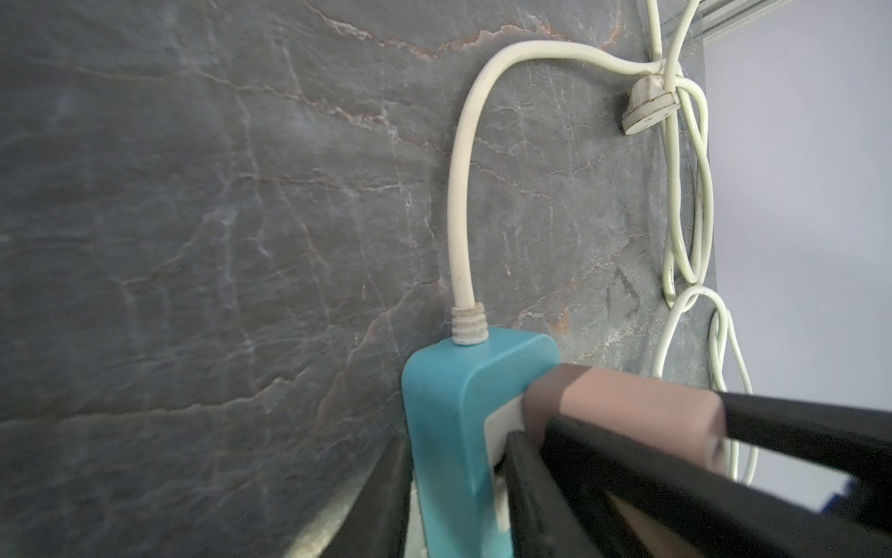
Q1. The probably light teal power strip at pixel x=435, y=386 - up or down from the gripper axis in the wrist image? Use a full sentence.
A1. For pointing at the probably light teal power strip at pixel x=435, y=386, the required shift in the wrist image is up.

Q2. How far away from the viewer does the probably light teal power strip at pixel x=435, y=386 sit, in inches? Use a full sentence.
A2. The depth of the probably light teal power strip at pixel x=435, y=386 is 4 in.

